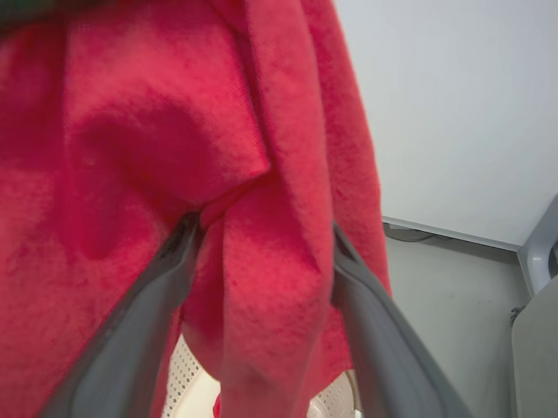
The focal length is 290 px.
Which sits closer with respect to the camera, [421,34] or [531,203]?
[421,34]

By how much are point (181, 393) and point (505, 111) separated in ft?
2.449

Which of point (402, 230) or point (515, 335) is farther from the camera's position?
point (402, 230)

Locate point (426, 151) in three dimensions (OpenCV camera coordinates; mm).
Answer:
(304, -119, 603)

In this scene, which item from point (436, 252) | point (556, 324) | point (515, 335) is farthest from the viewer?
point (436, 252)

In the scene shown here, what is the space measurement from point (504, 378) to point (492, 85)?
51.7cm

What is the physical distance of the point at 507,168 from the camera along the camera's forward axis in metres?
0.563

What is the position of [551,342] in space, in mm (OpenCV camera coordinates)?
(340, 166, 356)

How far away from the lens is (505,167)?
0.562 m

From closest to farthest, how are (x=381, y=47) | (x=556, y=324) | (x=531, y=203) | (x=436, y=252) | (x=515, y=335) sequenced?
(x=556, y=324), (x=515, y=335), (x=381, y=47), (x=531, y=203), (x=436, y=252)

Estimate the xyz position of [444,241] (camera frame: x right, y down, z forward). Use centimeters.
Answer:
(43.9, 8.6, 77.8)

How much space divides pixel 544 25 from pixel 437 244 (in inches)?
19.96

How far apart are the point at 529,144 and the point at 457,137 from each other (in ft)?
0.387

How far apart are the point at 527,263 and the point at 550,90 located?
0.360 m

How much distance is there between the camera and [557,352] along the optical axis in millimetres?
339

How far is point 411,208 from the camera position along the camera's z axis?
699mm

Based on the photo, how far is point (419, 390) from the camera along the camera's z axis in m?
0.054

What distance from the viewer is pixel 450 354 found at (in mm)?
549

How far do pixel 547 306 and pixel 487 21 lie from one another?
43.3 cm

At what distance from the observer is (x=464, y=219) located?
0.664 m

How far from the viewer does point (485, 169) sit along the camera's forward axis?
58.1 cm

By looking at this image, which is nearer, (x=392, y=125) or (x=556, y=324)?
(x=556, y=324)

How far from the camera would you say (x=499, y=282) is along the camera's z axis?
0.671 m
